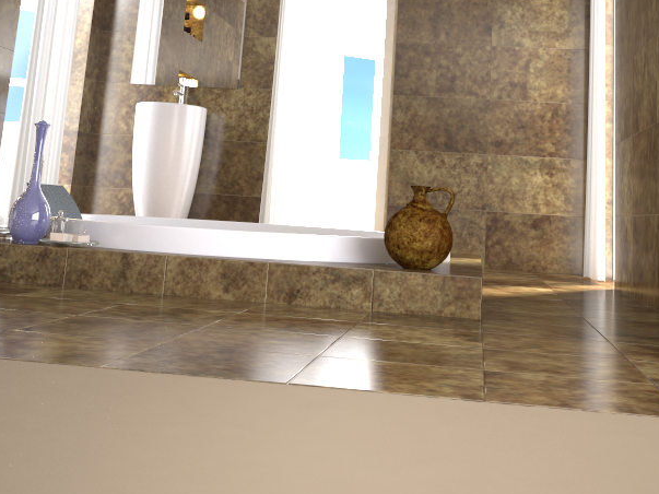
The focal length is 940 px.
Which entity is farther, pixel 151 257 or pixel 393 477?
pixel 151 257

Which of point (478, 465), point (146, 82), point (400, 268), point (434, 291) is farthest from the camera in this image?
point (146, 82)

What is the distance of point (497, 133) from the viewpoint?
20.1 feet

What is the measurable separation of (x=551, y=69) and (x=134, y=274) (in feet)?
12.3

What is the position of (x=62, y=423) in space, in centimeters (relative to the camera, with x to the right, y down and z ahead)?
(-35, 22, 135)

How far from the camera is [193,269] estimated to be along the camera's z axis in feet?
10.3

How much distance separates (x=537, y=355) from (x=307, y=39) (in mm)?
4349

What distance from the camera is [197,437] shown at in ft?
4.31

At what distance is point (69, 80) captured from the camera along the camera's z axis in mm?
6015

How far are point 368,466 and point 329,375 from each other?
610mm

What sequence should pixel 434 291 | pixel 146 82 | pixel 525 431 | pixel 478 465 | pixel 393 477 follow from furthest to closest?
pixel 146 82, pixel 434 291, pixel 525 431, pixel 478 465, pixel 393 477

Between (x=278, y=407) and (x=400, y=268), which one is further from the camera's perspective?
(x=400, y=268)

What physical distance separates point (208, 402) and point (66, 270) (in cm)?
180

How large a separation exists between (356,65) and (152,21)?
53.0ft

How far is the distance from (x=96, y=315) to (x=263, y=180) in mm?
3850

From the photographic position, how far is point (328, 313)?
291 cm

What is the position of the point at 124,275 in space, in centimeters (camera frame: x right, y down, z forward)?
(-66, 8, 317)

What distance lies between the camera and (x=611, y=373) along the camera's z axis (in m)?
2.07

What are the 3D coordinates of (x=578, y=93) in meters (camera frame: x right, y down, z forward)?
(1.61, -0.97, 6.04)

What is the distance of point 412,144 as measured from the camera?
20.4 feet

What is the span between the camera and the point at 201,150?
6.23 m

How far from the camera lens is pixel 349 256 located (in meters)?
3.38

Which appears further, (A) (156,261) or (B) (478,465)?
(A) (156,261)
